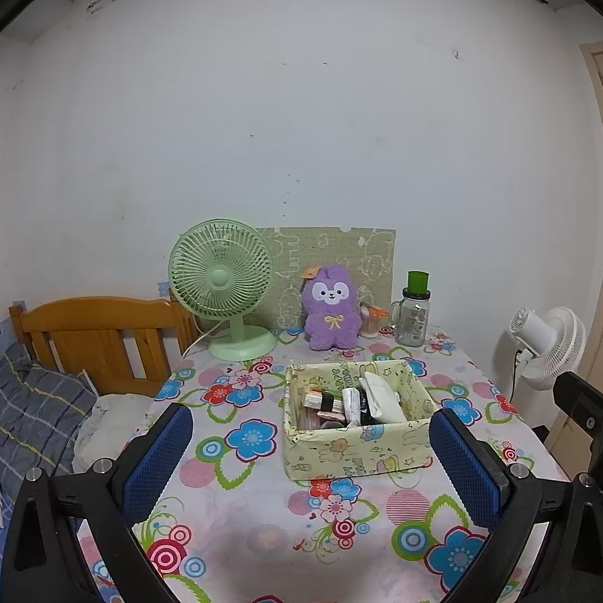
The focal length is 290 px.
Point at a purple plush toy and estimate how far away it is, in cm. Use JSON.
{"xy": [330, 296], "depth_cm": 69.0}
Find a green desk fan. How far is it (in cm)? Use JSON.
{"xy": [222, 260], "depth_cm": 52.2}
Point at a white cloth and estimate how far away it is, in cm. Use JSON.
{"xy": [116, 415], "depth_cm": 55.4}
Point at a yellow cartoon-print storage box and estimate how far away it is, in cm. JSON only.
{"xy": [374, 449], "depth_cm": 31.8}
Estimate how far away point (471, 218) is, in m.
0.707
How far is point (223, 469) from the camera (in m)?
0.357
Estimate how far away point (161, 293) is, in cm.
76.2
